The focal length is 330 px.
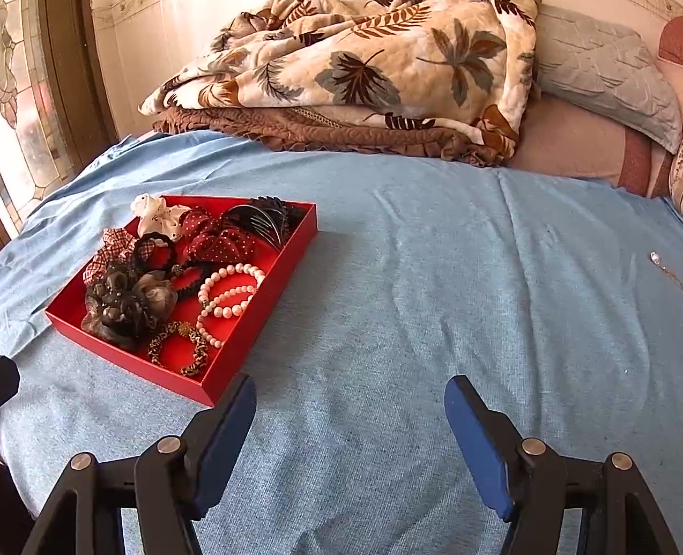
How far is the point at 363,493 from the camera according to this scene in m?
0.165

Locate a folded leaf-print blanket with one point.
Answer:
(383,66)

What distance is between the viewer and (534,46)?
35.5 cm

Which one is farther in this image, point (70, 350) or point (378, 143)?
point (378, 143)

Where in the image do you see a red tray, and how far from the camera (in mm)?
(270,291), 278 mm

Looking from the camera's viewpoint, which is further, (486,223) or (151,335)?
(486,223)

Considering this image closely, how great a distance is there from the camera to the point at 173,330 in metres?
0.256

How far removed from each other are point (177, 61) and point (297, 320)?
111.2 centimetres

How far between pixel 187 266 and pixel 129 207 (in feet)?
0.854

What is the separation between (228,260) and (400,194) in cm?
24.2

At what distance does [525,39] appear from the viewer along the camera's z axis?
358mm

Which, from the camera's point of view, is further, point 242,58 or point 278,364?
point 242,58

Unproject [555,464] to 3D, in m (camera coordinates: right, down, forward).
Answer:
(0.053, 0.046, 0.059)

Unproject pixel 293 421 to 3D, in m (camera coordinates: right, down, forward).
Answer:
(-0.033, 0.097, 0.205)

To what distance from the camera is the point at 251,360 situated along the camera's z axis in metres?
0.247

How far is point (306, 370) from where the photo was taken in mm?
238

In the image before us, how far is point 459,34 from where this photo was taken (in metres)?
0.404

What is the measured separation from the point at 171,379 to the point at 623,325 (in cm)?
41.1

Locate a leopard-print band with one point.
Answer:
(179,345)

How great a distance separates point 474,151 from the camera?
20.49 inches
